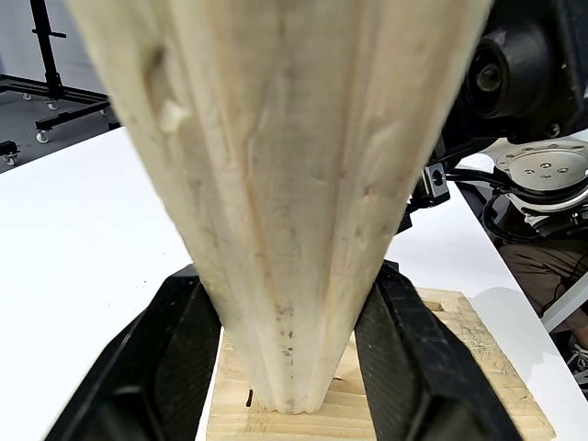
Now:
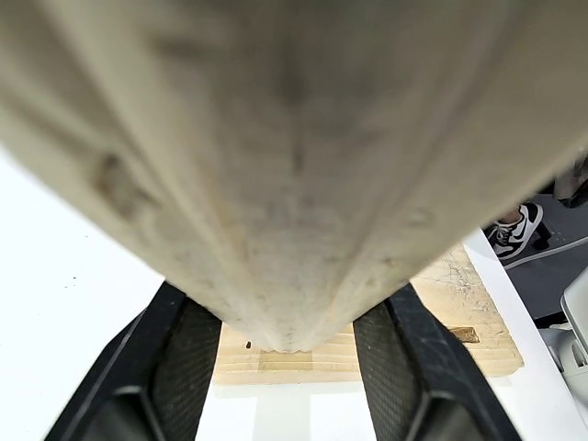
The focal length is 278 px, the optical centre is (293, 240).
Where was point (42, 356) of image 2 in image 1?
[87, 344]
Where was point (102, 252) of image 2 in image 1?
[163, 267]
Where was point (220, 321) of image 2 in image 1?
on the gripper
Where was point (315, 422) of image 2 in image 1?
out of view
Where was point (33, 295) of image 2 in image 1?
[98, 290]
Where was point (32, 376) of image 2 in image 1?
[72, 359]
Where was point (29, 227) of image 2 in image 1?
[113, 237]
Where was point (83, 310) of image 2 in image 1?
[134, 312]
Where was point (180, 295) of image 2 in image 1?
on the gripper
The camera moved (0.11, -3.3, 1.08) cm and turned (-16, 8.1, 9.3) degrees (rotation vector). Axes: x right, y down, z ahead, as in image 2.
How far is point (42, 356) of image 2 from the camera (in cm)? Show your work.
Match in image 1: (87, 344)
Lens distortion: small
Without the rotation = (87, 344) rotated by (16, -8.1, -9.3) degrees = (55, 304)
Shift in y = 304 − 356 = -52 px
Pixels from centre = 304 − 240 = 64 px
Depth = (focal length × move down − pixels from centre × move ahead) / shift = (278 × (-3.3) − 64 × 1.08) / (-52) = (-917.4 − 69.12) / (-52) = -986.52 / (-52) = 19.0 cm
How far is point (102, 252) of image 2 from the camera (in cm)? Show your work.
Match in image 1: (163, 267)
Lens distortion: small
Without the rotation = (163, 267) rotated by (16, -8.1, -9.3) degrees = (111, 214)
Shift in y = 214 − 252 = -38 px
Pixels from centre = 214 − 240 = -26 px
Depth = (focal length × move down − pixels from centre × move ahead) / shift = (278 × (-3.3) − (-26) × 1.08) / (-38) = (-917.4 − (-28.08)) / (-38) = -889.32 / (-38) = 23.4 cm
